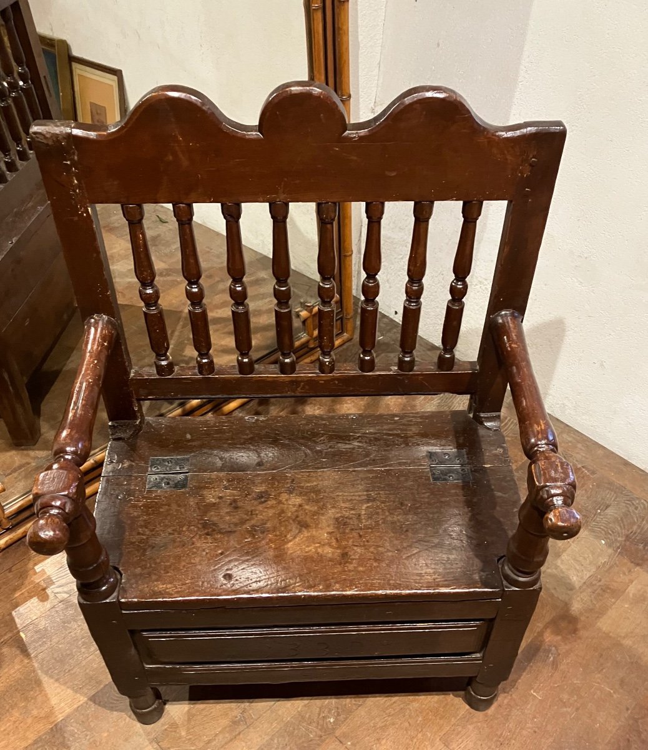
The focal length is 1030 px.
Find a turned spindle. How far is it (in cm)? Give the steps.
Pixel: (194, 289)
Edges: (182, 203), (206, 374)
Size in pixels = √((206 − 182)² + (374 − 203)²) = 173 px
True size ≈ 28.0 cm
Depth = focal length × true size / size in pixels = 1030 × 28.0 / 173 = 166.7 cm
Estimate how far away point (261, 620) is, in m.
1.62
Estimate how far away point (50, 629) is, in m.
1.99
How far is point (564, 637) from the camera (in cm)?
197.8
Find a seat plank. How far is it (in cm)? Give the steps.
Pixel: (308, 514)
Edges: (98, 520), (517, 505)
Size in pixels = √((517 − 98)² + (520 − 505)²) = 419 px
True size ≈ 68.5 cm
Depth = focal length × true size / size in pixels = 1030 × 68.5 / 419 = 168.4 cm
